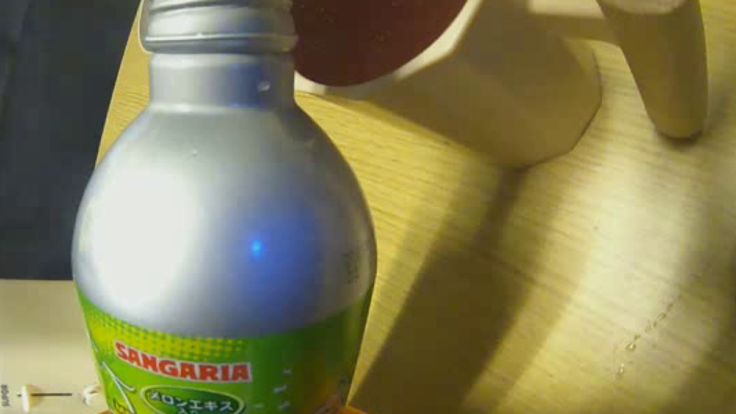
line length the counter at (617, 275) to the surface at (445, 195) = 10cm
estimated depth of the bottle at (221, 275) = 7cm
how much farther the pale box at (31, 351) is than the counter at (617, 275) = 13cm
